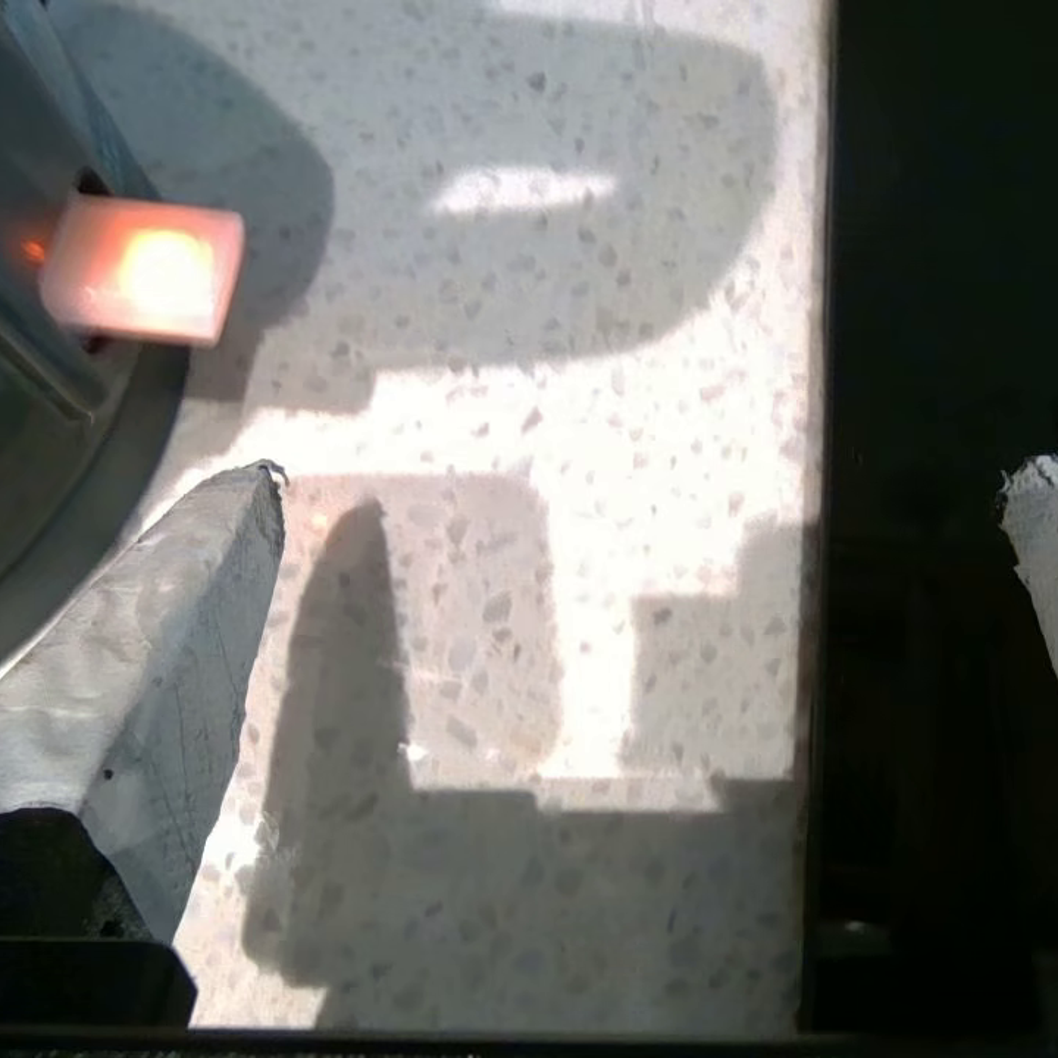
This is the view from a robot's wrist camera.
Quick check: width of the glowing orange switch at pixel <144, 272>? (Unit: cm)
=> I'd estimate 2.5 cm.
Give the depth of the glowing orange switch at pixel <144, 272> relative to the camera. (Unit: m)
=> About 0.122 m from the camera.
